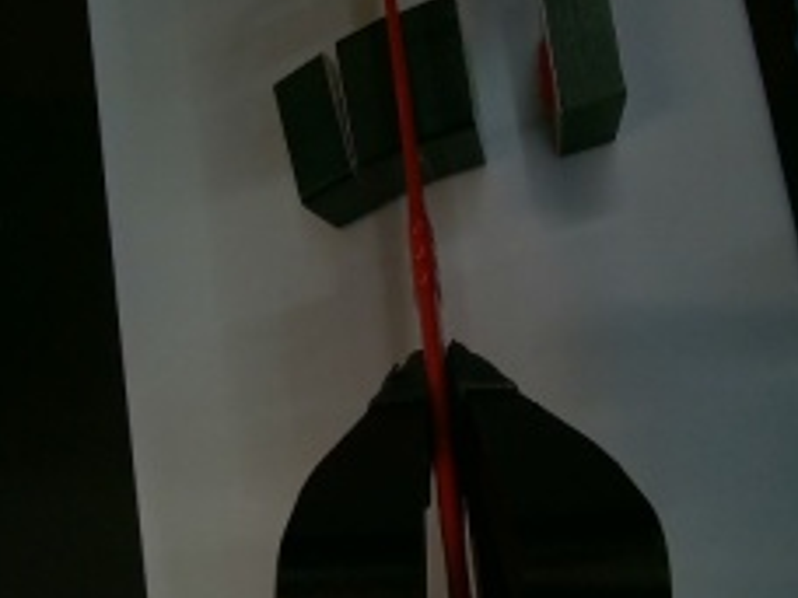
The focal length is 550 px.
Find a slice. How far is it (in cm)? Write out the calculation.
Position in the image: (579, 50)
Edge pixels: (552, 56), (618, 50)
Size in pixels = √((618 − 552)² + (56 − 50)²) = 66 px
Actual size ≈ 2.0 cm
Depth = focal length × actual size / size in pixels = 550 × 2.0 / 66 = 16.7 cm
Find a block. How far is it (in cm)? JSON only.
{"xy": [379, 113], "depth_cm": 18.0}
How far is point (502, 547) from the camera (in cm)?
8.1
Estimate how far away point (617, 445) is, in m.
0.199
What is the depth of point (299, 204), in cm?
23.1
